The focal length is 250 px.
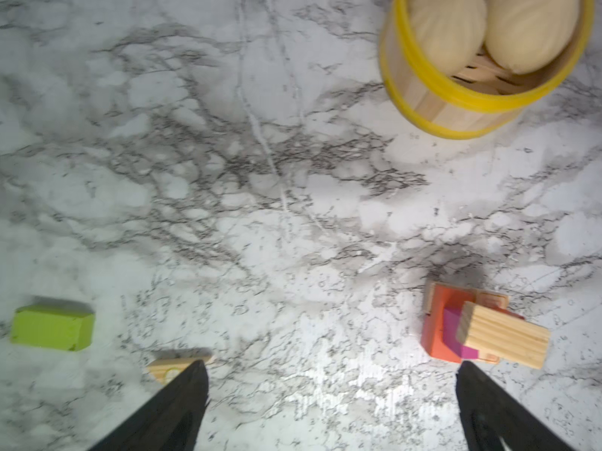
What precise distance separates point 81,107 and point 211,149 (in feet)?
0.439

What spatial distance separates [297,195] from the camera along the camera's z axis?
260mm

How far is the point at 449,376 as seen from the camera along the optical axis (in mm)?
236

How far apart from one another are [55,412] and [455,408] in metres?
0.390

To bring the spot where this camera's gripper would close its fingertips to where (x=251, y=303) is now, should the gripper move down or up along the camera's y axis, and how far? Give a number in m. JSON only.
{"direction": "down", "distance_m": 0.020}

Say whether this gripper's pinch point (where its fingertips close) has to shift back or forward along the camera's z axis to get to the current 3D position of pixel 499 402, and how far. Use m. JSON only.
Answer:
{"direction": "back", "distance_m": 0.027}

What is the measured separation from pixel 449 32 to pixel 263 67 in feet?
0.571

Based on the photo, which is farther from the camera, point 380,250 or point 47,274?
point 47,274

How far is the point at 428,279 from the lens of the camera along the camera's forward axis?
243 millimetres

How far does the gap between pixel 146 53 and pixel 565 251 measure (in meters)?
0.473

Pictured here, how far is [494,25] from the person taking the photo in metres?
0.196

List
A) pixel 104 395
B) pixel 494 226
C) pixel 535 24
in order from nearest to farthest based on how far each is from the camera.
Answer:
pixel 535 24, pixel 494 226, pixel 104 395

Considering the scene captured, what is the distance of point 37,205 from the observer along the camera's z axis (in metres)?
0.281

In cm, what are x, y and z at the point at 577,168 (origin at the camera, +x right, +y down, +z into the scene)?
(29.3, -5.7, 23.5)

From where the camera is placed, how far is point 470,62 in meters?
0.227

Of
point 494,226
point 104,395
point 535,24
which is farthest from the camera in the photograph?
point 104,395

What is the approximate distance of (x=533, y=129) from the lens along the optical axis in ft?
0.793

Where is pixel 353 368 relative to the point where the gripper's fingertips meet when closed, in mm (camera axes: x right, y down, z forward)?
(43, 81, 153)

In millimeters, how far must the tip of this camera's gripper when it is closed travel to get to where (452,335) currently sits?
159

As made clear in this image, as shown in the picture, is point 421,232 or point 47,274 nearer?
point 421,232

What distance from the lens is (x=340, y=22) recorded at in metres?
0.266

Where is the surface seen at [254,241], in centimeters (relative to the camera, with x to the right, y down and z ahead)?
(-4.5, 1.5, 26.1)

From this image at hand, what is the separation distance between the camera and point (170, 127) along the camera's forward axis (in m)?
0.275

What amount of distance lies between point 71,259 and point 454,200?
387 mm

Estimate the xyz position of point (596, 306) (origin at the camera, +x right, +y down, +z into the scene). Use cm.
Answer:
(30.8, 7.9, 22.6)

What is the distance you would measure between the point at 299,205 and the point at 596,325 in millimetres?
330
